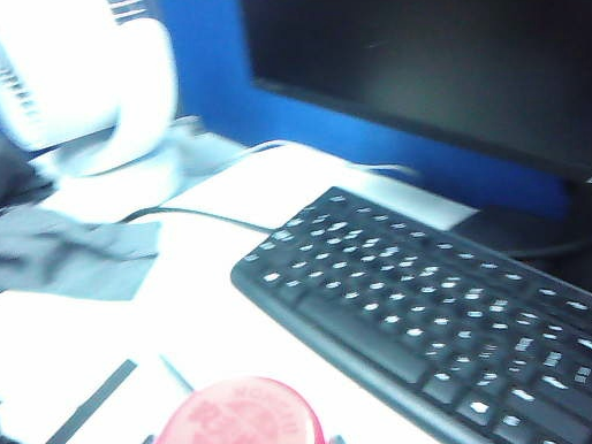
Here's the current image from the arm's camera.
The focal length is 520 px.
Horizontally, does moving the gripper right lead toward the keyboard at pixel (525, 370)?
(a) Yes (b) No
(a) Yes

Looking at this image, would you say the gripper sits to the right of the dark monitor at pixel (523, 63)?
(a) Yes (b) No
(b) No

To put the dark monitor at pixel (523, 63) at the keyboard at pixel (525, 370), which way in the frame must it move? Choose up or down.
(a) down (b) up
(a) down

